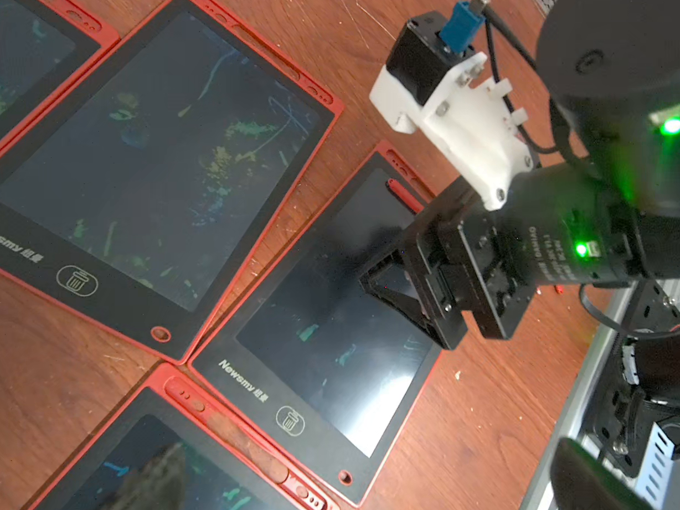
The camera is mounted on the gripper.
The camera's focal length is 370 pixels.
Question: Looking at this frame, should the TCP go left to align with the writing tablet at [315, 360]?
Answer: yep

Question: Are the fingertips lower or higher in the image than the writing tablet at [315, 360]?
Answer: lower

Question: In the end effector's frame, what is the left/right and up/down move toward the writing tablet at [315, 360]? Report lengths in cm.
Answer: 3.9 cm to the left, then 9.6 cm down

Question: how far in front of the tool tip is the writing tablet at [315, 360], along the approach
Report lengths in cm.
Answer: 13.0 cm

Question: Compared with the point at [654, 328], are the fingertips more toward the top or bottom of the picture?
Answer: bottom

